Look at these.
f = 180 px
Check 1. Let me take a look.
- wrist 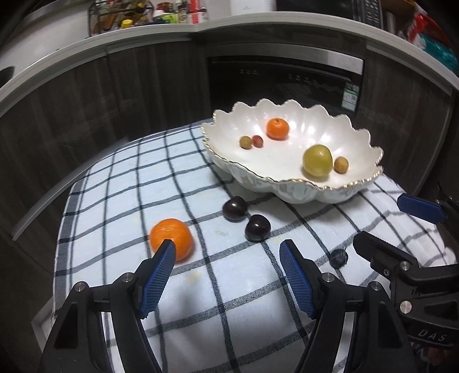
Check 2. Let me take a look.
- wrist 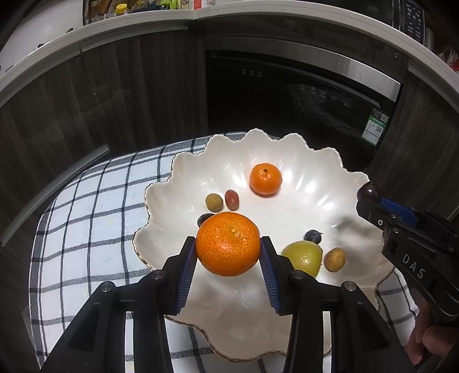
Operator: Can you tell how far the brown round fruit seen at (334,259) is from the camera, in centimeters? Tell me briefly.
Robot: It's roughly 16.4 cm from the lens.
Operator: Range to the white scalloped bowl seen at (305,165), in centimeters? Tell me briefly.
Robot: It's about 25.4 cm away.
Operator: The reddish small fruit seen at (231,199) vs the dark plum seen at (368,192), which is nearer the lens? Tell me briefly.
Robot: Pretty sure it's the dark plum.
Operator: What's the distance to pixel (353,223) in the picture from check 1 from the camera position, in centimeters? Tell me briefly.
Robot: 18.8 cm or so.
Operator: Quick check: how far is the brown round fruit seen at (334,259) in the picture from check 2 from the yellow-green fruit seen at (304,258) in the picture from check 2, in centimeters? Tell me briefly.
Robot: Straight line: 5.5 cm.
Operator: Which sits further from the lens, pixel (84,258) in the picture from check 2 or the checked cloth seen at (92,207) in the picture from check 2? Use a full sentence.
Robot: The checked cloth seen at (92,207) in the picture from check 2 lies farther out.
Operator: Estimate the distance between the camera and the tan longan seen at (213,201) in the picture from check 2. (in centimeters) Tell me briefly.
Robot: Depth: 22.7 cm.
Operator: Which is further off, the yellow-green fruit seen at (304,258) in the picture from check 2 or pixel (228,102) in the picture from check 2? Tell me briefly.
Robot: Pixel (228,102) in the picture from check 2.
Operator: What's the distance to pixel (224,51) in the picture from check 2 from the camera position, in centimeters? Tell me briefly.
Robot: Maybe 45.6 cm.
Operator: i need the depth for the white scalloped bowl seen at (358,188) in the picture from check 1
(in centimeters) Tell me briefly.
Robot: That's 15.8 cm.
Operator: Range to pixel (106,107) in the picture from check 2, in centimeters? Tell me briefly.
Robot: It's roughly 40.0 cm from the lens.
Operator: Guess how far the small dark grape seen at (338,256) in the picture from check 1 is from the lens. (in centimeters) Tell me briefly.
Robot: Roughly 14.8 cm from the viewpoint.
